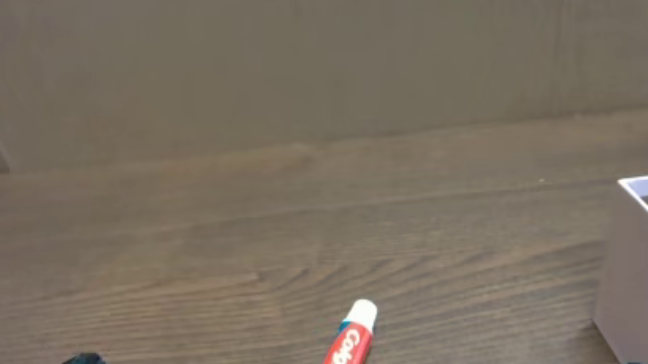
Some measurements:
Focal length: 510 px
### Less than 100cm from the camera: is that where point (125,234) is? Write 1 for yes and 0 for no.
1

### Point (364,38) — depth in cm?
55.8cm

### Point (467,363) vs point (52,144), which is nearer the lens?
Point (467,363)

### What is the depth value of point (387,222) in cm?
44.2cm

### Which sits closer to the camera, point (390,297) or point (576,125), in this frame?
Point (390,297)

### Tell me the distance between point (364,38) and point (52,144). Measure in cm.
38.7cm

